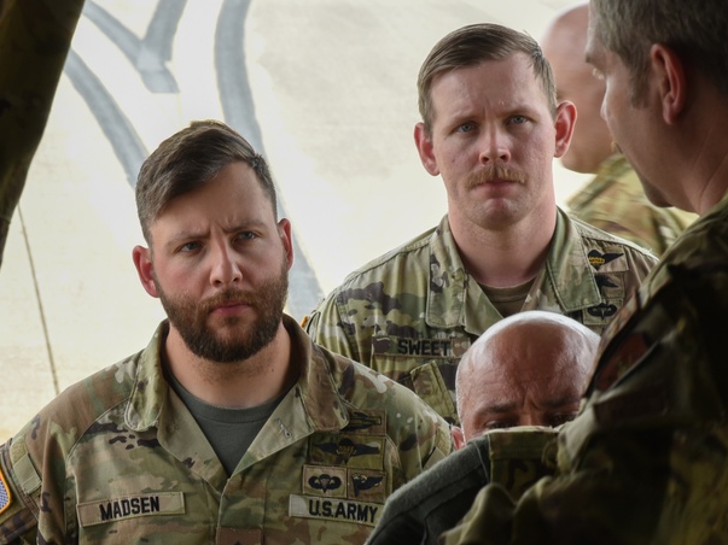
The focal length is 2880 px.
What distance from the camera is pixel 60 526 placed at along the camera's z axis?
19.7 ft

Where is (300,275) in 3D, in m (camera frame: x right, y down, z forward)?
(-0.36, 0.02, 16.10)

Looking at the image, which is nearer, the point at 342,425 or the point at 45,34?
the point at 45,34

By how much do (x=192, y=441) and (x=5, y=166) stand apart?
125 inches

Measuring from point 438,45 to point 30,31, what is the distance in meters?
4.82

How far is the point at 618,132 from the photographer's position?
138 inches

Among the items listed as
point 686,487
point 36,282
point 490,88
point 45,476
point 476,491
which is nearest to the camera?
point 686,487

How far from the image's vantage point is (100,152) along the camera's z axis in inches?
723

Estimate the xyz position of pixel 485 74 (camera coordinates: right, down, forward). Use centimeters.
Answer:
(32, -52, 757)

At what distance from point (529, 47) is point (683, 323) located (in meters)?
5.02

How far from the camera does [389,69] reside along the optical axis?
2107cm

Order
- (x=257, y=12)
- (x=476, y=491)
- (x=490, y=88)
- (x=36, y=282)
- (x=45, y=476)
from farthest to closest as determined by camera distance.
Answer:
(x=257, y=12), (x=36, y=282), (x=490, y=88), (x=45, y=476), (x=476, y=491)

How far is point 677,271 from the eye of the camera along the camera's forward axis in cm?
285

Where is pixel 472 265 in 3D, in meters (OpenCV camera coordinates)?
(0.29, -0.02, 7.73)

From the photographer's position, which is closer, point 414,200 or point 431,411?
point 431,411

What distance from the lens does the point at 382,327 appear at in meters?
7.66

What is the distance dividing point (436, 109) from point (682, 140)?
4.39m

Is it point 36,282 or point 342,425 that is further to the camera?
point 36,282

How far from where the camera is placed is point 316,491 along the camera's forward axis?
619cm

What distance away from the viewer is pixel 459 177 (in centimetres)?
757

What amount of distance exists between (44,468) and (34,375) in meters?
8.11

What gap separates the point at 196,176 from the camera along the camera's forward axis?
250 inches

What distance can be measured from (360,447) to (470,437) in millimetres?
1354
